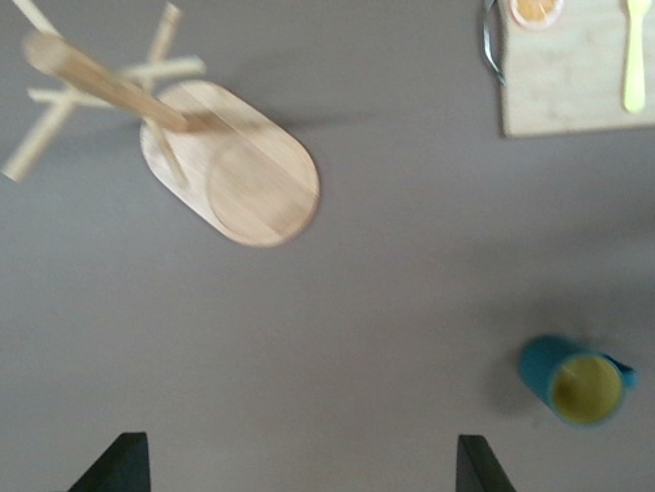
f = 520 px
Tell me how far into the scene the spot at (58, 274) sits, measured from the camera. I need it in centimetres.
62.6 centimetres, roughly.
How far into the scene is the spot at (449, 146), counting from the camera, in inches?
Estimated at 24.3 inches.
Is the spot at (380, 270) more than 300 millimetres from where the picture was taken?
yes
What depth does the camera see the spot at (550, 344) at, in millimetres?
Around 604 millimetres.
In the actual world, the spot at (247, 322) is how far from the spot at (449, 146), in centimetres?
~31.9 centimetres
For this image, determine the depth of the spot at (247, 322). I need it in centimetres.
Roughly 63.1 centimetres from the viewpoint.
